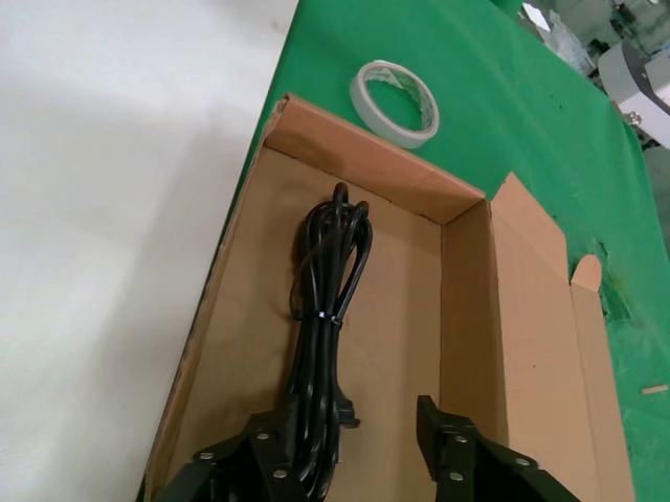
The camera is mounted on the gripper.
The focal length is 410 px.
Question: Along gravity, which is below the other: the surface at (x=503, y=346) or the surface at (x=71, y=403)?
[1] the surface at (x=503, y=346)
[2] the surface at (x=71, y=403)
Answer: 2

